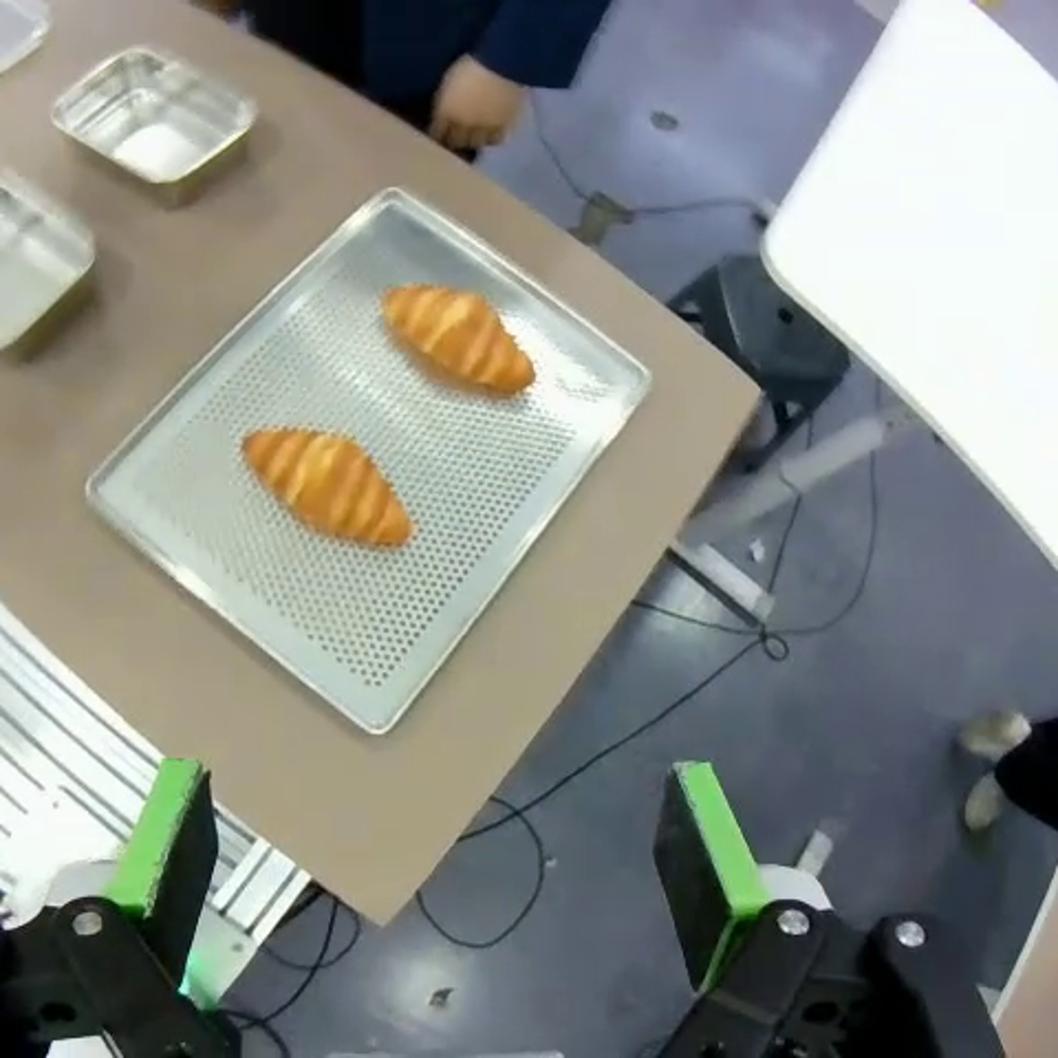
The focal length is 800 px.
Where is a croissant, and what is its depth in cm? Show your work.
Location: (325, 479)
Endpoints: (277, 430), (392, 546)
Size in the image = sqrt((392 - 277)**2 + (546 - 430)**2) = 163 px
Real size ~ 12.7 cm
Depth = focal length * real size / size in the image = 800 * 12.7 / 163 = 62.3 cm
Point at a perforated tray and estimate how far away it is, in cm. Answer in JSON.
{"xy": [355, 618], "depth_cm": 61.7}
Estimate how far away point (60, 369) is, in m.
0.623
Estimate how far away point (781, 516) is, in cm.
170.1
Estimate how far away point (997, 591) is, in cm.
179.8
